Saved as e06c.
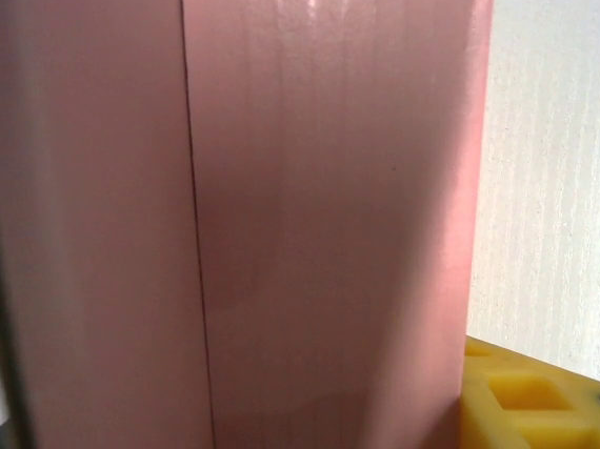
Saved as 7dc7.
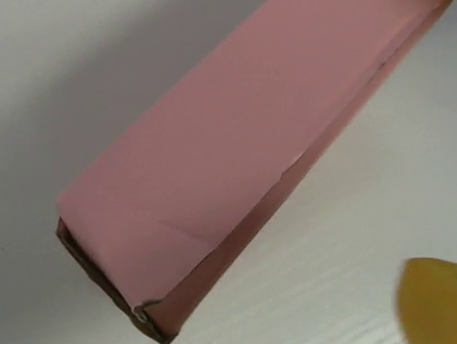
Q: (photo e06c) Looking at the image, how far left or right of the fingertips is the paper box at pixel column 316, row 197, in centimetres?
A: left by 0.4
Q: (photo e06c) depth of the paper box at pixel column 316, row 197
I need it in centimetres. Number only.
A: 5.8
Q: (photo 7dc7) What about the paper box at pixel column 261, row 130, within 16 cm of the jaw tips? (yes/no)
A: yes
